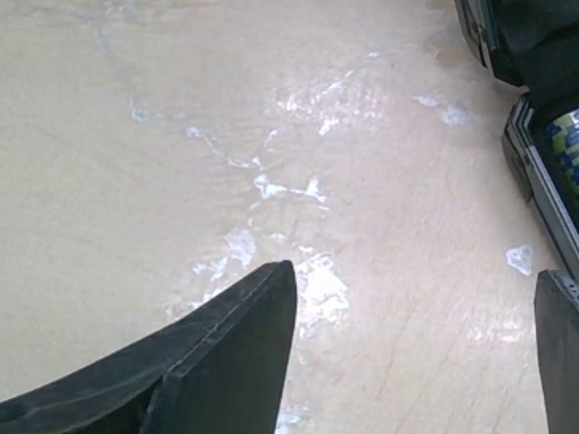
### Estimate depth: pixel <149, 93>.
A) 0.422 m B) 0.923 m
A

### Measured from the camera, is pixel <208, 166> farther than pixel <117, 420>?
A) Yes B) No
A

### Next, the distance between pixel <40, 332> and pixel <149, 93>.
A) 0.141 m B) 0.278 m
A

